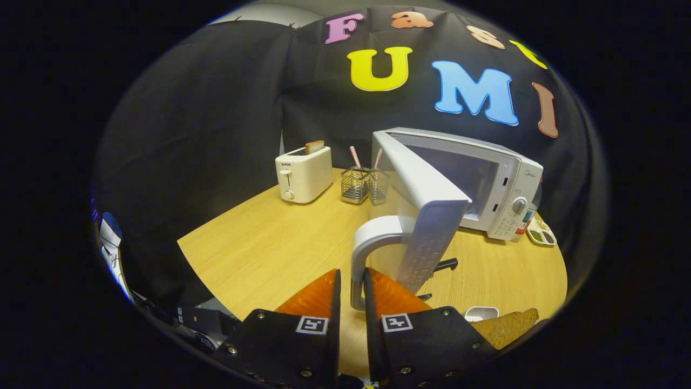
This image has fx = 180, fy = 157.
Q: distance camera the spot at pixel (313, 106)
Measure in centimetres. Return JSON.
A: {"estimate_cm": 78.0}
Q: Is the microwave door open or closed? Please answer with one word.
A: Open
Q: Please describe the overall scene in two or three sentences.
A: A gripper with orange fingertips is positioned at the handle of a white microwave's open door. The microwave stands on a light wooden table alongside a white toaster and wire containers. Behind the table, a black cloth backdrop is decorated with large colourful letters.
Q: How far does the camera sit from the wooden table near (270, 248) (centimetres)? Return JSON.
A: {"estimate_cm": 35.6}
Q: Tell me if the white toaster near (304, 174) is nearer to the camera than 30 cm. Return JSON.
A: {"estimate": false}
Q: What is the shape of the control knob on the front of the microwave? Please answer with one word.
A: Round
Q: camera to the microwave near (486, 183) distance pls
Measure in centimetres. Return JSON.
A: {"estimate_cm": 34.1}
